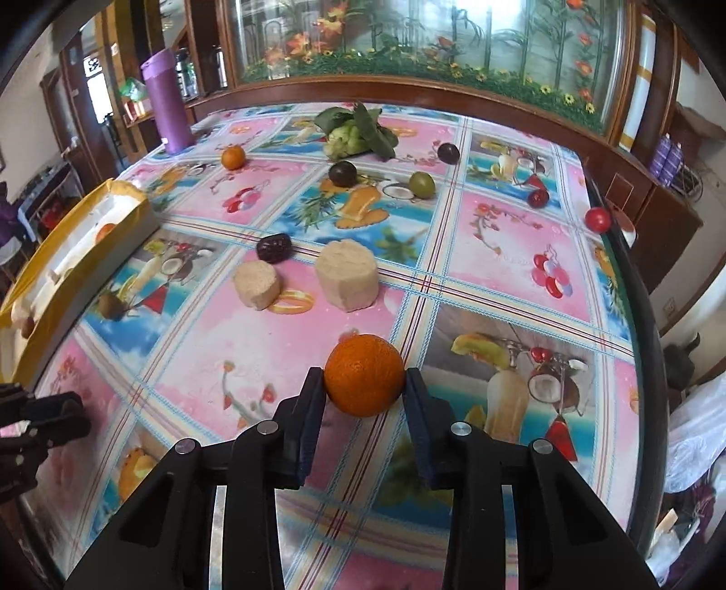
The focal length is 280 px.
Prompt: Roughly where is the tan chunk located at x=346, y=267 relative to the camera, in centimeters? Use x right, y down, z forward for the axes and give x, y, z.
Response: (-0.8, -1.9, 14.7)

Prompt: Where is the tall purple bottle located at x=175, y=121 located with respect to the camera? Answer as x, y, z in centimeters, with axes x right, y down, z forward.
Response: (-34.3, -33.5, 34.8)

